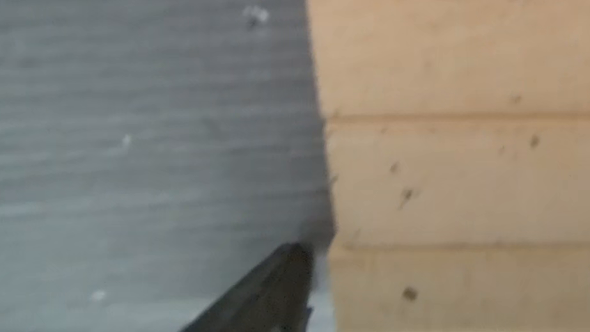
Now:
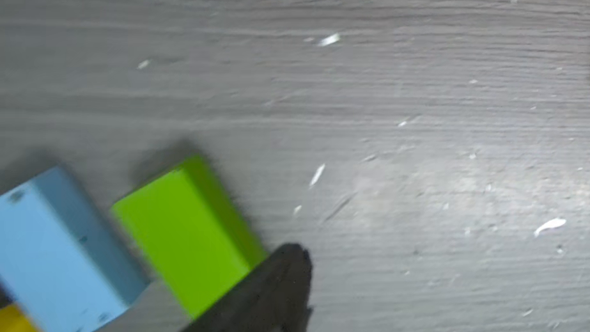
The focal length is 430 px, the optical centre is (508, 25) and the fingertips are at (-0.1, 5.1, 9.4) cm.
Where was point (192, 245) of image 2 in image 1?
out of view
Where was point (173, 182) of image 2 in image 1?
out of view
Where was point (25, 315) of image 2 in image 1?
out of view
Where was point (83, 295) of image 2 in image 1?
out of view
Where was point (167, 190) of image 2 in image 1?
out of view
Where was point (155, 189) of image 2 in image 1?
out of view
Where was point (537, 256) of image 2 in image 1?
out of view
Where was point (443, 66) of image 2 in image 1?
[30, 274]
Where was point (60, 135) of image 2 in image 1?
out of view
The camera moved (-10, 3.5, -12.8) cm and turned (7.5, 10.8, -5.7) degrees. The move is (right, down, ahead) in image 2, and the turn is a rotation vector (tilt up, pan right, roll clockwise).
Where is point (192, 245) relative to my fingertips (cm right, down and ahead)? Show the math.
In image 1: out of view, so can't triangulate
Depth ≈ 17.3 cm
Right of the camera ≈ -12.8 cm
Down from the camera ≈ 8.3 cm
From the fingertips = (right, down, depth) - fingertips = (-12.8, 8.3, 17.3) - (-0.1, 5.1, 9.4) = (-12.7, 3.2, 7.9) cm
Would the fingertips close on that exact spot? no
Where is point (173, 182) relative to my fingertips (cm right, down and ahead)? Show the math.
In image 1: out of view, so can't triangulate
Depth ≈ 16.9 cm
Right of the camera ≈ -13.3 cm
Down from the camera ≈ 5.8 cm
From the fingertips = (right, down, depth) - fingertips = (-13.3, 5.8, 16.9) - (-0.1, 5.1, 9.4) = (-13.2, 0.7, 7.5) cm
Would the fingertips close on that exact spot? no
